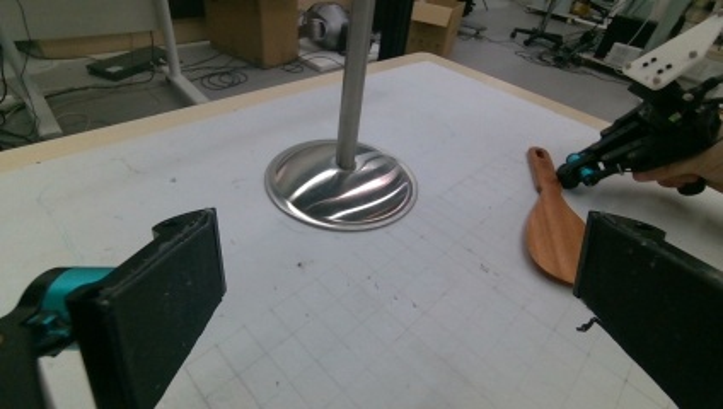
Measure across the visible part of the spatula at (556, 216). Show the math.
Actual span ≈ 5.0 cm
Opposite edges: (529, 215), (579, 217)
Apparent span = √((579 − 529)² + (217 − 215)²) = 50 px
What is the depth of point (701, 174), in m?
0.354
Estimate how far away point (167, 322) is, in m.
0.065
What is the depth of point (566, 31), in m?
3.579
